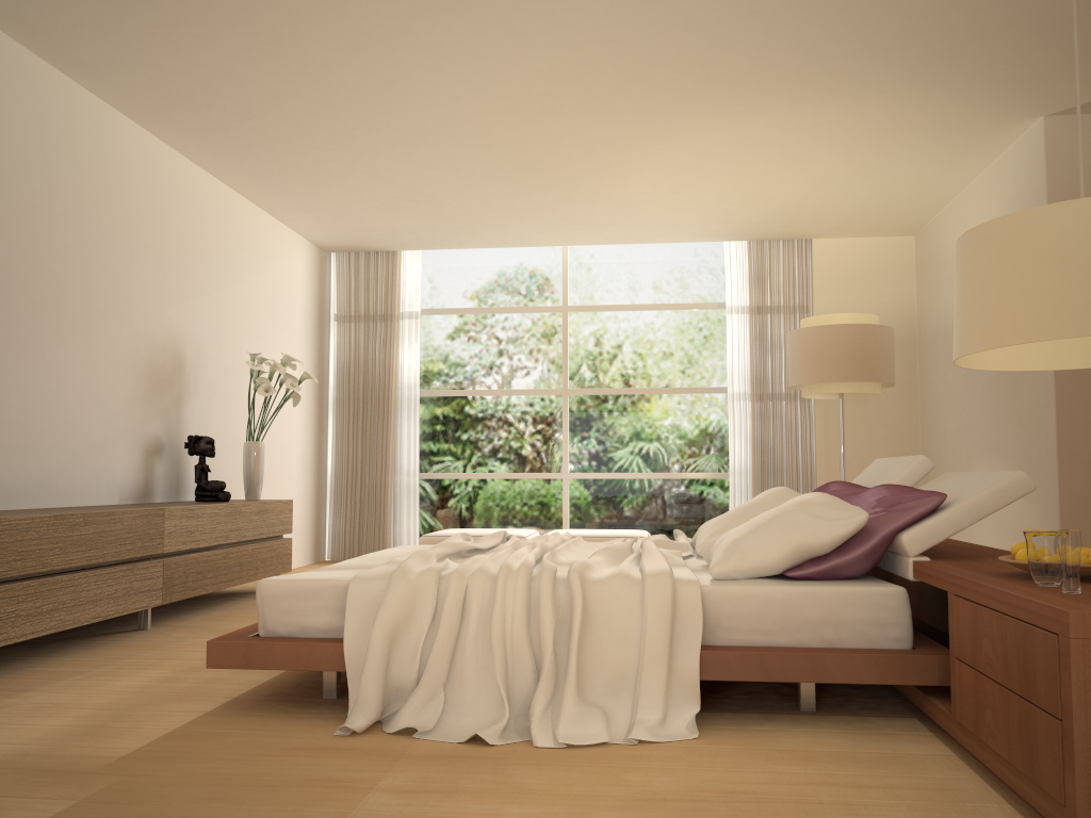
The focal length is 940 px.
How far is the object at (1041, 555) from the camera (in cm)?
248.3
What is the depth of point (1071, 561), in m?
2.304
